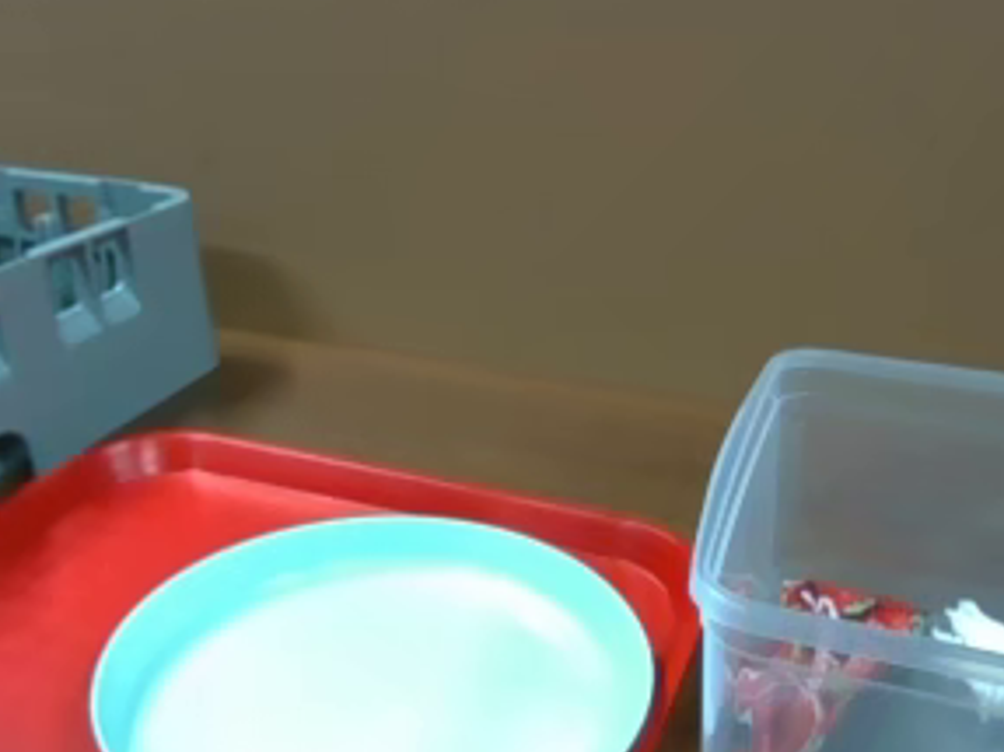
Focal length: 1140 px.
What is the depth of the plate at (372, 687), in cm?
37.1
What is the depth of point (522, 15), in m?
0.584
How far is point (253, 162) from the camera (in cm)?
66.9
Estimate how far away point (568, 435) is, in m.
0.593
